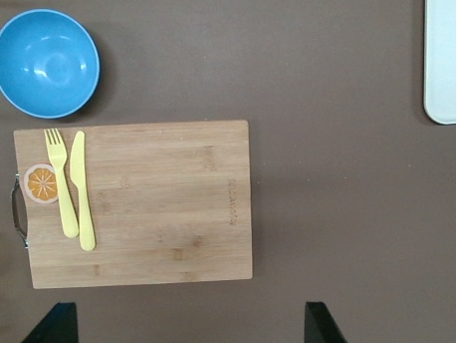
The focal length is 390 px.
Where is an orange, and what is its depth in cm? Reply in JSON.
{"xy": [39, 180], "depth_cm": 54.4}
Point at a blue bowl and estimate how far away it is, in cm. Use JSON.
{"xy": [46, 65], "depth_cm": 52.4}
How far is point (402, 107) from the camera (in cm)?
56.2
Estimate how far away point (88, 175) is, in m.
0.55
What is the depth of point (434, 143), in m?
0.57
